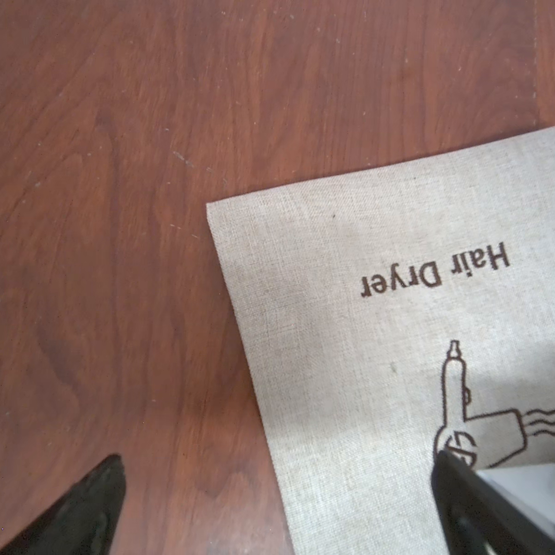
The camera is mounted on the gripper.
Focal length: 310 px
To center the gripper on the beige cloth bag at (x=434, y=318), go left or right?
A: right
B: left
A: right

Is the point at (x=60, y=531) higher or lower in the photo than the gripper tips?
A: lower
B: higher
A: lower

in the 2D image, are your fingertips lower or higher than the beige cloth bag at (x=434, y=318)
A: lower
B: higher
A: lower

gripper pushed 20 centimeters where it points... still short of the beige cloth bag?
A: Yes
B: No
B: No

